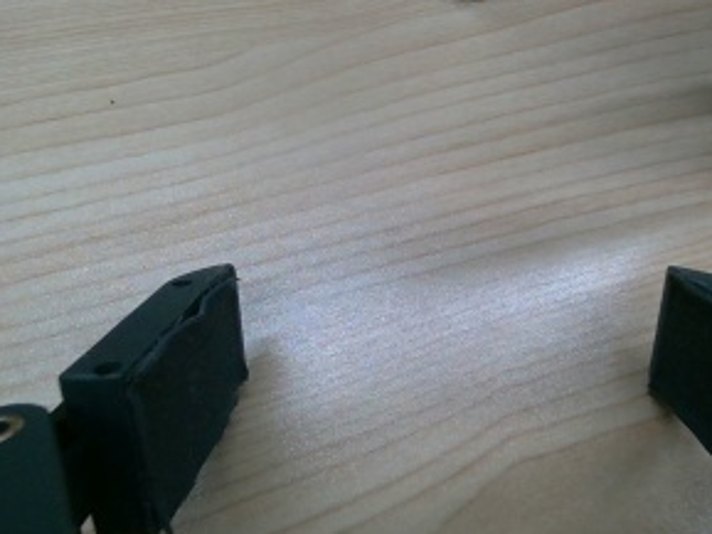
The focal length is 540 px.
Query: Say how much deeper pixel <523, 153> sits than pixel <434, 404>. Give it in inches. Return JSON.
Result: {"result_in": 1.0}
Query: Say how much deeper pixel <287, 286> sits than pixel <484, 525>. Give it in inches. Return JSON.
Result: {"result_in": 0.9}
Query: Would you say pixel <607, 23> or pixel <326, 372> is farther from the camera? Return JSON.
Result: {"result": "pixel <607, 23>"}
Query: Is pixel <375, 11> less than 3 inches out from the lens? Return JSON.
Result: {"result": false}
